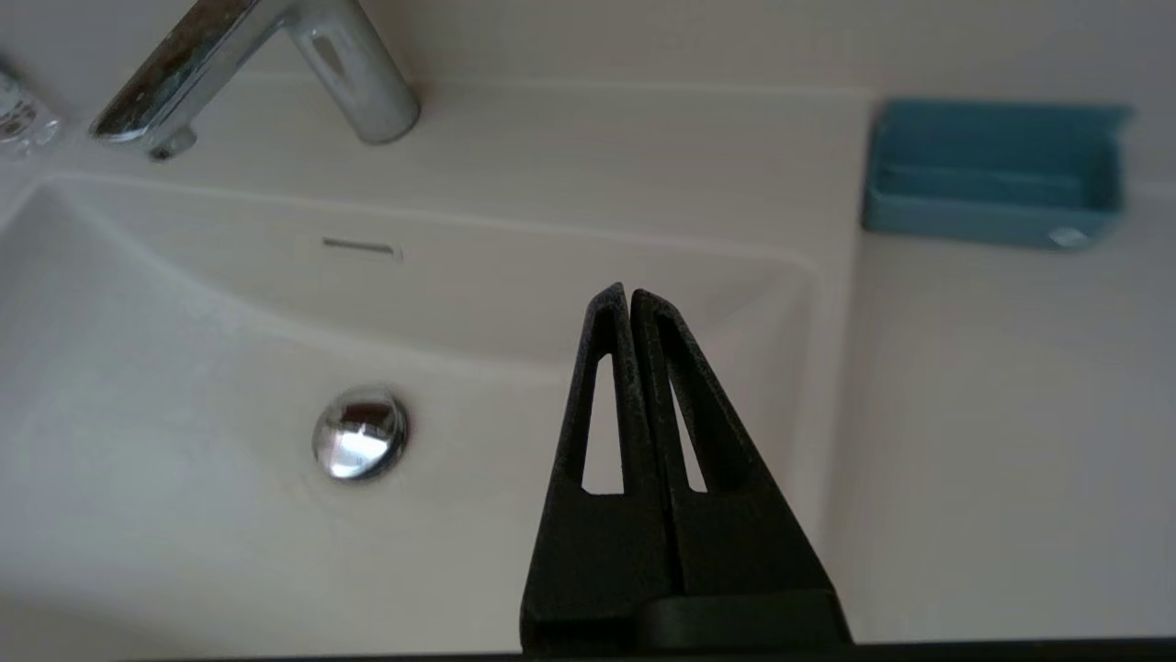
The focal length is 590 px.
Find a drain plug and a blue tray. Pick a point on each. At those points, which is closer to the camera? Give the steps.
Drain plug: pixel (358, 434), depth: about 42.1 cm
Blue tray: pixel (991, 176), depth: about 32.6 cm
Depths: 32.6 < 42.1
Closer: blue tray
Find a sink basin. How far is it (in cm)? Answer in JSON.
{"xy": [184, 515], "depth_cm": 42.6}
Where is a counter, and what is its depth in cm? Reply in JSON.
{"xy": [1012, 442], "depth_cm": 28.9}
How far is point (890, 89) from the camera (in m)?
0.318
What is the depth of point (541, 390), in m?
0.402
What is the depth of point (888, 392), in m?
0.315
